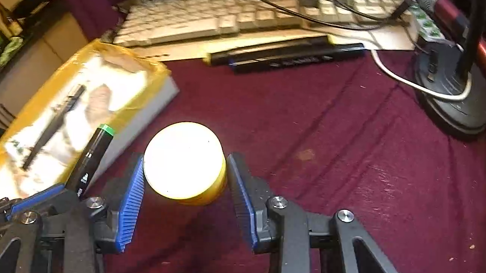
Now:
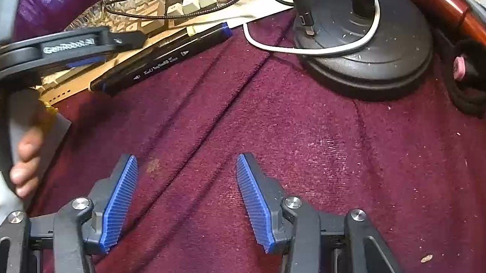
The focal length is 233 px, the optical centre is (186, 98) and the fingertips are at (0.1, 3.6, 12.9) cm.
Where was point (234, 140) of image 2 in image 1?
[377, 147]
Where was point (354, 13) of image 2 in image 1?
[456, 74]
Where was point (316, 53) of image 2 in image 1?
[435, 94]
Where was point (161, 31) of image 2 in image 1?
[293, 28]
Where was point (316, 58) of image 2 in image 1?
[434, 98]
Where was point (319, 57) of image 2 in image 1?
[435, 98]
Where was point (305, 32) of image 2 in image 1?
[427, 76]
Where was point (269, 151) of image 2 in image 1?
[399, 162]
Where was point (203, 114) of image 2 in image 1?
[349, 119]
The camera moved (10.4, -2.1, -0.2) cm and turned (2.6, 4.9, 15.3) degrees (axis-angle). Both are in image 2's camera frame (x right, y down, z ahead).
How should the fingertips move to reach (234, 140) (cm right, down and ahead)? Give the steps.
Same point in image 1: (377, 147)
Lens distortion: too large to triangulate
Depth ≈ 13.7 cm
Right of the camera = (x - centre x) × depth / focal length = (234 - 186) × 13.7 / 233 = 2.8 cm
Down from the camera = (y - centre y) × depth / focal length = (140 - 98) × 13.7 / 233 = 2.5 cm
Offset = (right, down, depth) - fingertips = (2.8, 2.5, 13.7) - (0.1, 3.6, 12.9) = (2.7, -1.1, 0.8) cm
Between the fingers? maybe
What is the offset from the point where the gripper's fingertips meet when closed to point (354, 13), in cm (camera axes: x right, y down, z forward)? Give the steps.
Same point in image 1: (456, 74)
Lens distortion: too large to triangulate
Depth ≈ 11.4 cm
Right of the camera ≈ 10.9 cm
Down from the camera ≈ -5.5 cm
Offset = (right, down, depth) - fingertips = (10.9, -5.5, 11.4) - (0.1, 3.6, 12.9) = (10.8, -9.1, -1.5) cm
Between the fingers? no
